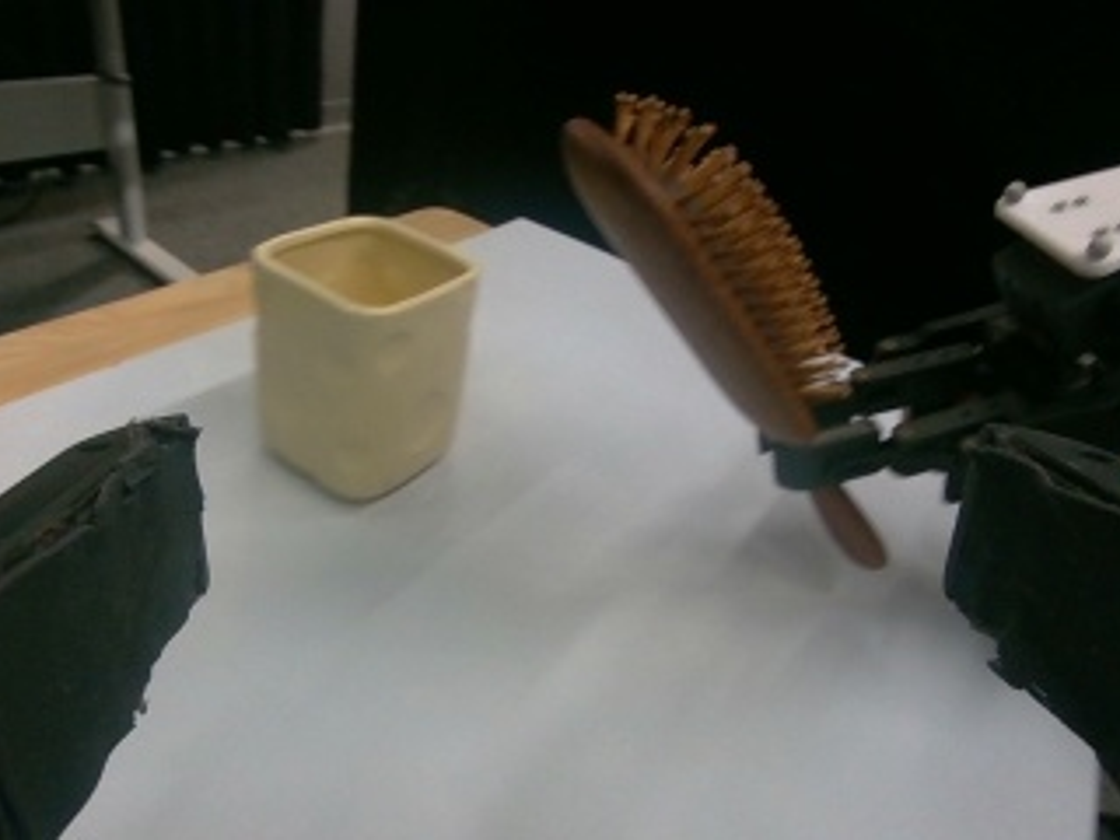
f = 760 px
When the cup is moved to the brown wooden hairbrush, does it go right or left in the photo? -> Right.
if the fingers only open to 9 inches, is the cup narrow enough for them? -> Yes.
